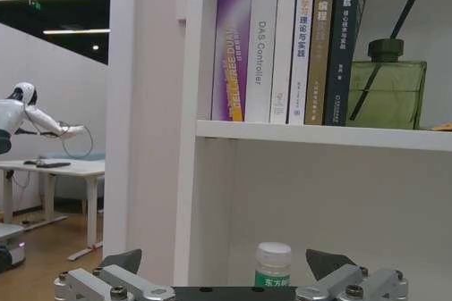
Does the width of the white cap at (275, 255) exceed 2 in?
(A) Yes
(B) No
(B) No
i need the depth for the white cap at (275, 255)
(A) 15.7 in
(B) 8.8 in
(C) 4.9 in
(A) 15.7 in
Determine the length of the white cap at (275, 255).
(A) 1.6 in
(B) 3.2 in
(A) 1.6 in
